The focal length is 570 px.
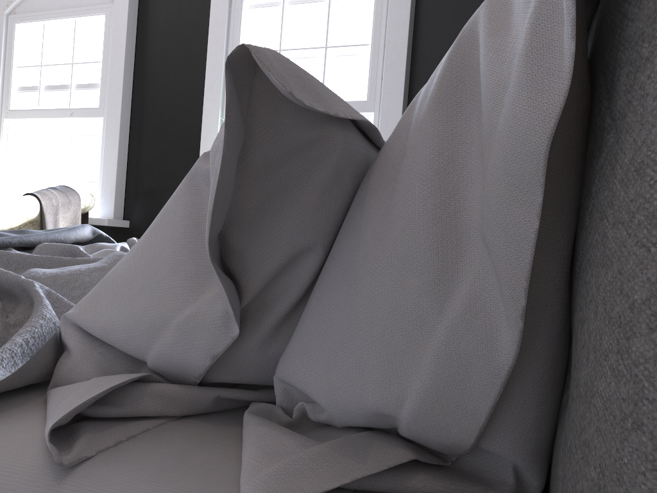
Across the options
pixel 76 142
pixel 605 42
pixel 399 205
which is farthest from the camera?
pixel 76 142

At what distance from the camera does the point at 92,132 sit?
18.7 ft

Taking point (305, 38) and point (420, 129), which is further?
point (305, 38)

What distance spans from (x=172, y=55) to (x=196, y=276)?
5286 mm

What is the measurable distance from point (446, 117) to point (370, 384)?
0.25 m

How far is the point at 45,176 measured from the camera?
19.5 ft

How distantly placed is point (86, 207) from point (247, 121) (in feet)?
15.0

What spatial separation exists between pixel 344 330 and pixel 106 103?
18.6ft

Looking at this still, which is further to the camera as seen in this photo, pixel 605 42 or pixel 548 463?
pixel 548 463

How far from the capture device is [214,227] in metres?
0.55

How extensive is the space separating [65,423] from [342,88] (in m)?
4.40

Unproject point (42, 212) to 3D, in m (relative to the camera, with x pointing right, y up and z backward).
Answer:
(-2.11, 0.33, -4.19)

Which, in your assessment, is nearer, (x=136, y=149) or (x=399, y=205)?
(x=399, y=205)

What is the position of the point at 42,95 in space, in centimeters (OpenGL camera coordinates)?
(-297, 168, -591)

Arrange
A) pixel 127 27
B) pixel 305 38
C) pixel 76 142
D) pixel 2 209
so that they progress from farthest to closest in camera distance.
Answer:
pixel 76 142, pixel 127 27, pixel 305 38, pixel 2 209

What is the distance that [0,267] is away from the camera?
4.44 feet

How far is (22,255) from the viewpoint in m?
1.38

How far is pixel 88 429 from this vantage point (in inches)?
22.8

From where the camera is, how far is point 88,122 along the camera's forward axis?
5.74 m

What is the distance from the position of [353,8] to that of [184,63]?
1.72 metres

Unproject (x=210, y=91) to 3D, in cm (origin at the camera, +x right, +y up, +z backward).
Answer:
(-106, 148, -507)

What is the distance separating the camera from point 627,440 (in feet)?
1.01

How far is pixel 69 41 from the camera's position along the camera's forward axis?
577 cm
